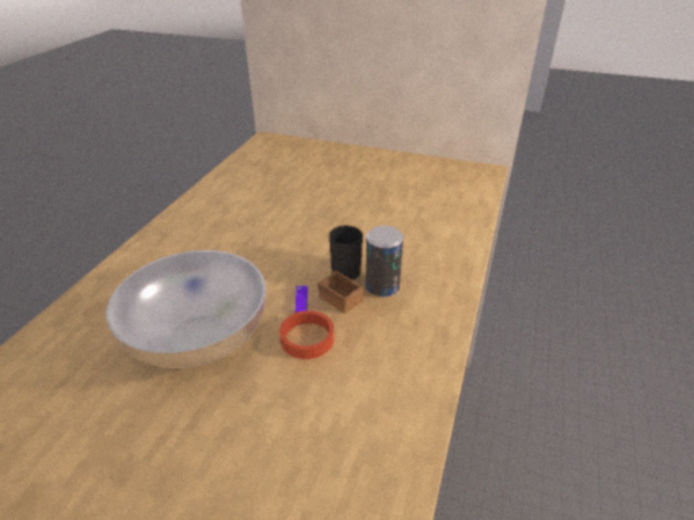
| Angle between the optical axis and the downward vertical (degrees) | 53 deg |
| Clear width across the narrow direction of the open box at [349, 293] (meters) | 0.040 m |
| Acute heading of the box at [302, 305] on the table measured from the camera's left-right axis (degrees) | 87 deg |
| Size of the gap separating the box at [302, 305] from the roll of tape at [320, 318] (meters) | 0.011 m |
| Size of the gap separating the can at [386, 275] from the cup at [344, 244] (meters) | 0.019 m |
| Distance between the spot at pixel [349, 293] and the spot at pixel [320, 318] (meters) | 0.097 m |
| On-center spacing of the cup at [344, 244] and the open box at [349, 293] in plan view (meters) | 0.081 m |
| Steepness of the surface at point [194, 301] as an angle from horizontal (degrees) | 31 deg |
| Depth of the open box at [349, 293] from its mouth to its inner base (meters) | 0.031 m |
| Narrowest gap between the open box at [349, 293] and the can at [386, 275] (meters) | 0.022 m |
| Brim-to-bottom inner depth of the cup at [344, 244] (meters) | 0.086 m |
